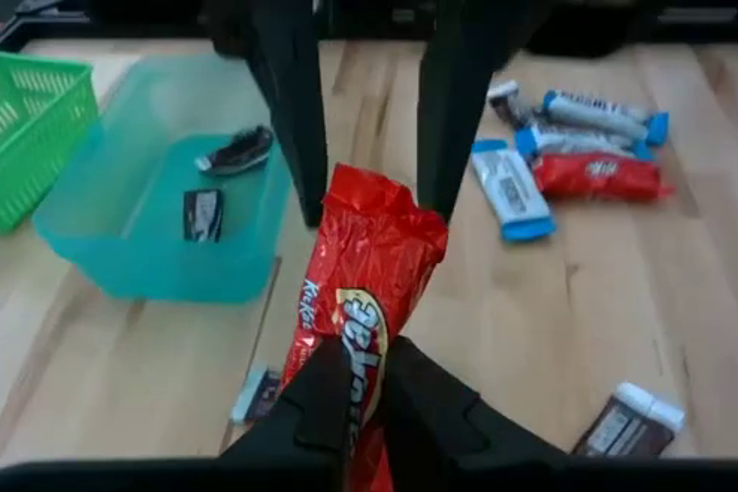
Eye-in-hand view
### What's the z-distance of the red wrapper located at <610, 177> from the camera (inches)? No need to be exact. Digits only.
12

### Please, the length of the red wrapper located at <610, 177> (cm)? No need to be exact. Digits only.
8

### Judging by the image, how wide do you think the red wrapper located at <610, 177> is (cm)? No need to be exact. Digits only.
3

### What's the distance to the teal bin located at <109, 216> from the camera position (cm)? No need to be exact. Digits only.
32

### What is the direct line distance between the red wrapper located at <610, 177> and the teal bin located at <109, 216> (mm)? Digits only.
333

